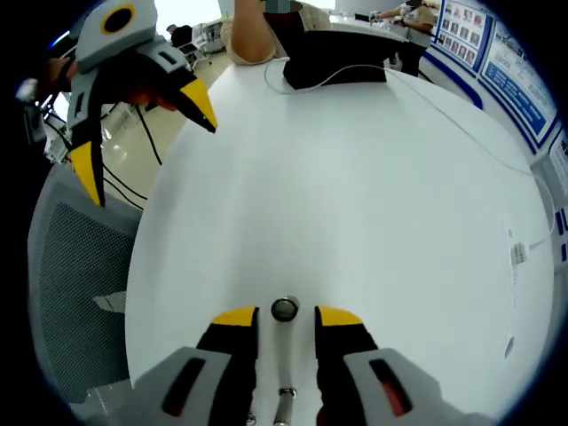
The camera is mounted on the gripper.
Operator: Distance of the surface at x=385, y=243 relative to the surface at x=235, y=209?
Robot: 0.154 m
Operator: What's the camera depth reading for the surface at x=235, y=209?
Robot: 0.187 m
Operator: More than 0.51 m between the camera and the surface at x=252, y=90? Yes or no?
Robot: no
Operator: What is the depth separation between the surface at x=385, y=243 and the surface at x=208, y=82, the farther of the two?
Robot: 1.739 m
